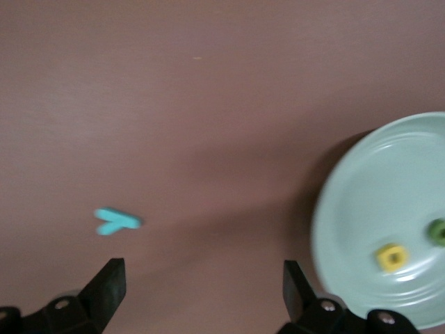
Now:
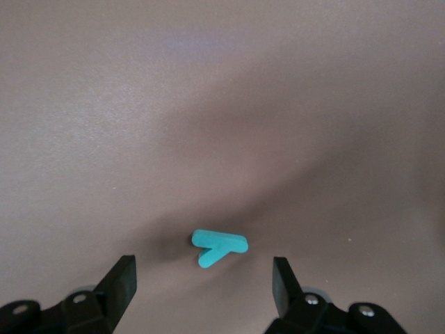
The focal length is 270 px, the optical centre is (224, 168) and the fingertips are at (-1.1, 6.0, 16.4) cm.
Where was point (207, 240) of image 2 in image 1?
[108, 215]
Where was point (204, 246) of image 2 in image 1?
[104, 219]
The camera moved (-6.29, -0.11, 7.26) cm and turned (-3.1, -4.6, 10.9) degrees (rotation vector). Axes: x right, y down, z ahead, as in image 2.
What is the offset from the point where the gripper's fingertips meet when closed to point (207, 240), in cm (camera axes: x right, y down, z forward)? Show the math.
In image 1: (108, 215)
Lens distortion: small
With the camera's turn undone = (108, 215) rotated by (3.1, 4.6, -10.9) degrees = (143, 217)
Shift in x = 143 - 207 = -64 px
Pixels from centre = 143 - 224 = -81 px
Depth = (focal length · move right - pixels from centre · move ahead) / shift = (270 · (-6.29) - (-81) · 7.26) / (-64) = (-1698.3 - (-588.06)) / (-64) = -1110.24 / (-64) = 17.3 cm
Right of the camera = (x - centre x) · depth / focal length = (207 - 224) · 17.3 / 270 = -1.1 cm
Down from the camera = (y - centre y) · depth / focal length = (240 - 168) · 17.3 / 270 = 4.6 cm
Offset = (right, down, depth) - fingertips = (-1.1, 4.6, 17.3) - (-1.1, 6.0, 16.4) = (0.0, -1.4, 0.9) cm
Would the fingertips close on that exact spot? maybe
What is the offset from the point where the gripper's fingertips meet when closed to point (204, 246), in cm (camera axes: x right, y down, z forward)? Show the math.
In image 1: (104, 219)
Lens distortion: small
With the camera's turn undone = (104, 219) rotated by (3.1, 4.6, -10.9) degrees = (140, 222)
Shift in x = 140 - 204 = -64 px
Pixels from centre = 140 - 224 = -84 px
Depth = (focal length · move right - pixels from centre · move ahead) / shift = (270 · (-6.29) - (-84) · 7.26) / (-64) = (-1698.3 - (-609.84)) / (-64) = -1088.46 / (-64) = 17.0 cm
Right of the camera = (x - centre x) · depth / focal length = (204 - 224) · 17.0 / 270 = -1.3 cm
Down from the camera = (y - centre y) · depth / focal length = (246 - 168) · 17.0 / 270 = 4.9 cm
Offset = (right, down, depth) - fingertips = (-1.3, 4.9, 17.0) - (-1.1, 6.0, 16.4) = (-0.2, -1.1, 0.6) cm
Would the fingertips close on that exact spot? maybe
